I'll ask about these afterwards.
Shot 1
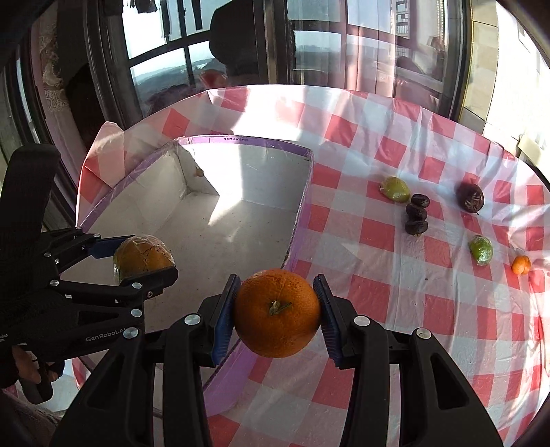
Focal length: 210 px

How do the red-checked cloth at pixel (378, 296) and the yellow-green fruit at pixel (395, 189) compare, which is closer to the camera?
The red-checked cloth is in front.
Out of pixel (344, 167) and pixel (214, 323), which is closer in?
Pixel (214, 323), it seems.
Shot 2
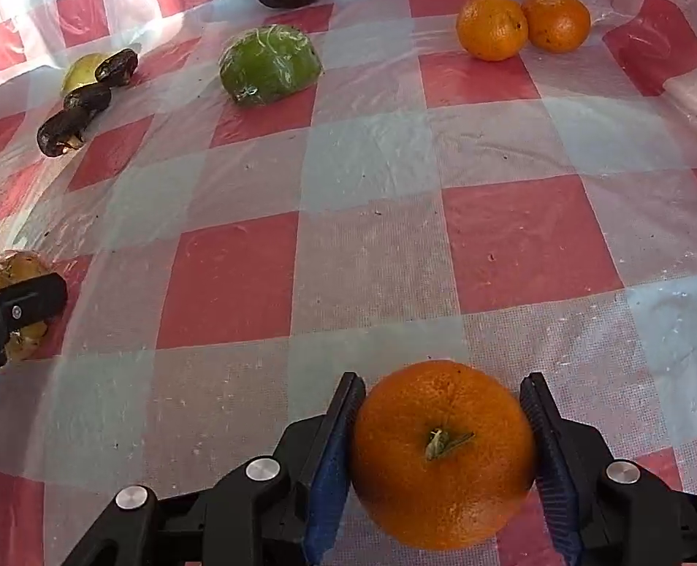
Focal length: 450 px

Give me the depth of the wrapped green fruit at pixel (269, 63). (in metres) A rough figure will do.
The wrapped green fruit at pixel (269, 63) sits about 0.22 meters away.
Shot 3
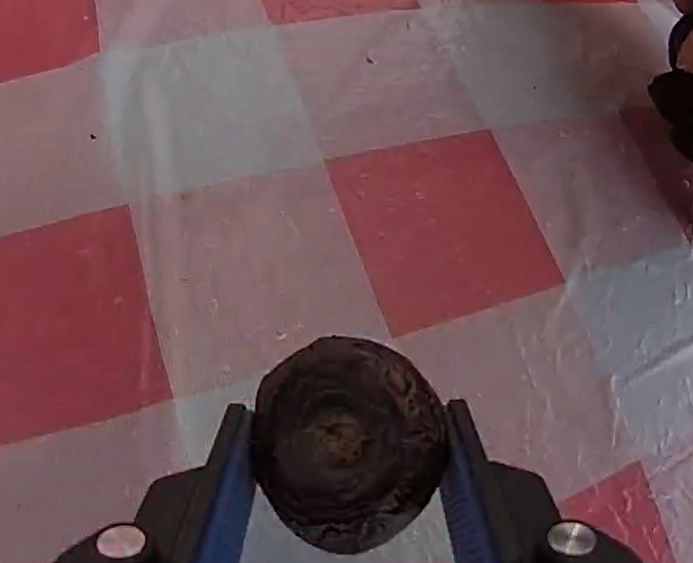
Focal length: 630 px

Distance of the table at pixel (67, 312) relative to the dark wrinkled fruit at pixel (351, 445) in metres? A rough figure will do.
Around 0.09 meters.
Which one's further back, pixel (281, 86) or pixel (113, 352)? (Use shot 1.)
It would be pixel (281, 86).
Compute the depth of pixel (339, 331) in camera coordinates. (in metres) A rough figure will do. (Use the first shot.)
Pixel (339, 331) sits about 0.07 meters away.
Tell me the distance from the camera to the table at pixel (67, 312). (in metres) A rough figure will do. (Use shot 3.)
Its depth is about 0.15 meters.
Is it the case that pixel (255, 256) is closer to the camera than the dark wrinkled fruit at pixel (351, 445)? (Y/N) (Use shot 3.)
N
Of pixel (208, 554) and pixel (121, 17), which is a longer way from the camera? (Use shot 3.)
It would be pixel (121, 17).
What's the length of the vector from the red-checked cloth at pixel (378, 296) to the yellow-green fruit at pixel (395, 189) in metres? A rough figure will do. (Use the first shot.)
Close to 0.21 meters.
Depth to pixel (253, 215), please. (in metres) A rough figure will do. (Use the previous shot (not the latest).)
Around 0.19 meters.
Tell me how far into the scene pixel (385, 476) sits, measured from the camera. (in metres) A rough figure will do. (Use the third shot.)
0.10 meters.
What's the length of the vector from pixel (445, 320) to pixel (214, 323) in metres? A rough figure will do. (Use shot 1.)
My estimate is 0.29 meters.
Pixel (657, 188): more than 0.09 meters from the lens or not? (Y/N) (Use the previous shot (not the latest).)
Y
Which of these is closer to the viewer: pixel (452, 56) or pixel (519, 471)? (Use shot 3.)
Going with pixel (519, 471).
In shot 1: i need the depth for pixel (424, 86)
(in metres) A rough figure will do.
Depth: 0.42 meters.
